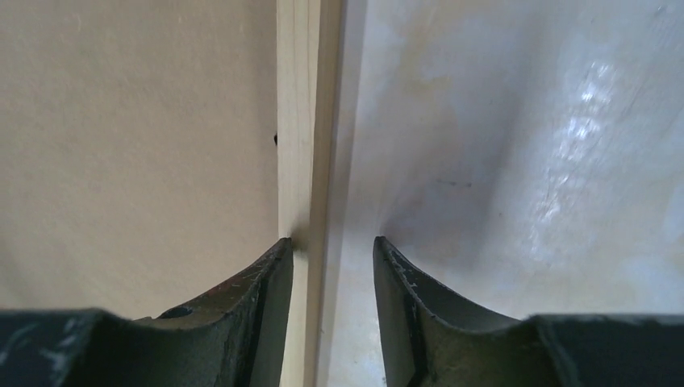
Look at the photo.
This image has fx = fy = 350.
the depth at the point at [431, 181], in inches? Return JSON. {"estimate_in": 5.0}
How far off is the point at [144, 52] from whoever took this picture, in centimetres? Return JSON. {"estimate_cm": 15.2}
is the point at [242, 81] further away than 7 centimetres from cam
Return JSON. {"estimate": true}
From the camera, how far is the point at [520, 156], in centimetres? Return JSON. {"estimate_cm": 11.2}
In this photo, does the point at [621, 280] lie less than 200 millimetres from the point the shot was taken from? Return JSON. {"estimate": true}
